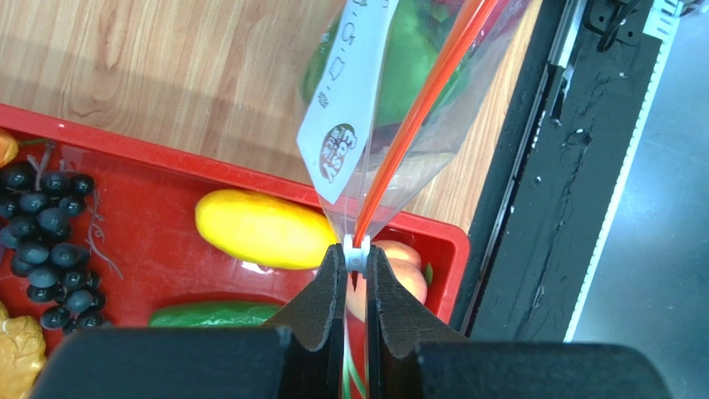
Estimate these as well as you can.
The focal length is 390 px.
**Question:** please estimate depth for pixel column 337, row 332
**Answer:** Roughly 7.5 centimetres from the viewpoint.

**Question:** I'm checking: pixel column 385, row 319 further than 14 centimetres from the camera? Reply YES or NO.
**Answer:** NO.

**Question:** Which is farther out, pixel column 402, row 252 or pixel column 681, row 23?
**Answer:** Pixel column 681, row 23, I'd say.

**Question:** How far away does pixel column 614, row 145 sit from the point where this was shot?
**Answer:** 43.0 centimetres from the camera.

**Question:** depth check: pixel column 429, row 249 vs pixel column 545, row 203, which is farther
**Answer:** That would be pixel column 545, row 203.

**Question:** what's the real distance pixel column 402, row 252 to pixel column 337, row 332
**Answer:** Roughly 25.1 centimetres.

